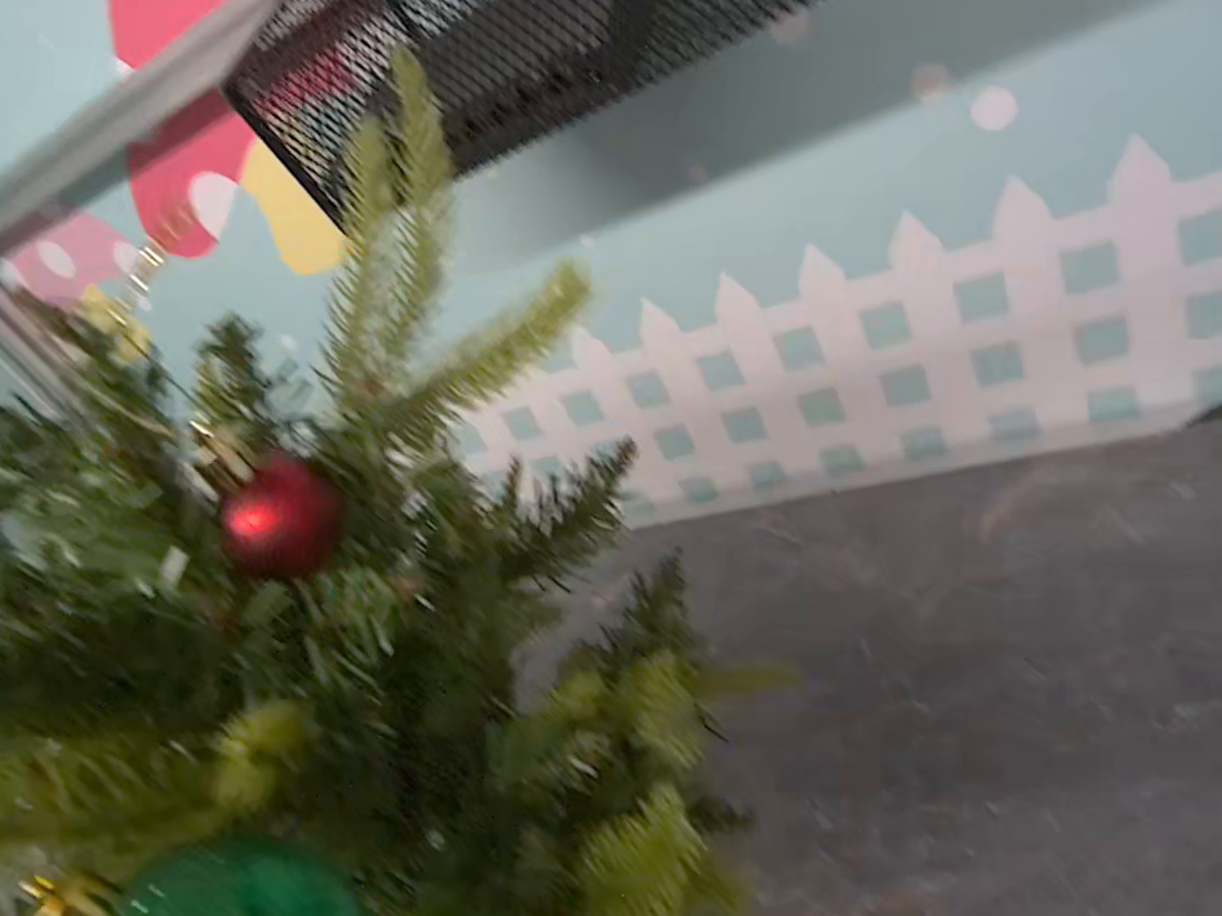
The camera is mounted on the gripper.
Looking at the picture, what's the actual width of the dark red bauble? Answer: About 1.0 inches.
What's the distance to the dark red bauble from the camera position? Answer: About 7.5 inches.
